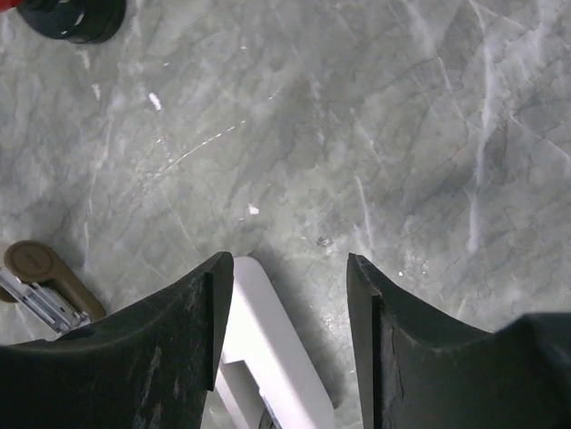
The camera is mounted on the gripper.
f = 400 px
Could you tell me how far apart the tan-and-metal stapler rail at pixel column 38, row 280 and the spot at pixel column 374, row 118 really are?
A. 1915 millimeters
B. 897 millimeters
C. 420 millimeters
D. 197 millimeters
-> D.
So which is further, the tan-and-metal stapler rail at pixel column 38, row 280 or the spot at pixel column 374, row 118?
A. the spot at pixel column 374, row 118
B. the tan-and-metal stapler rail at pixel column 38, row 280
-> B.
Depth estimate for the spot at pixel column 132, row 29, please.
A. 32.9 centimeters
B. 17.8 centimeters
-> B.
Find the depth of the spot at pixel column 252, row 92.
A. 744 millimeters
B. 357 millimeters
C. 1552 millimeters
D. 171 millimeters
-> D.
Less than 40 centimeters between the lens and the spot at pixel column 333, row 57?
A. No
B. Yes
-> B.
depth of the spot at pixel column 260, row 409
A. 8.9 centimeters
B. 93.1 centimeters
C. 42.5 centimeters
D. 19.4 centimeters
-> D.
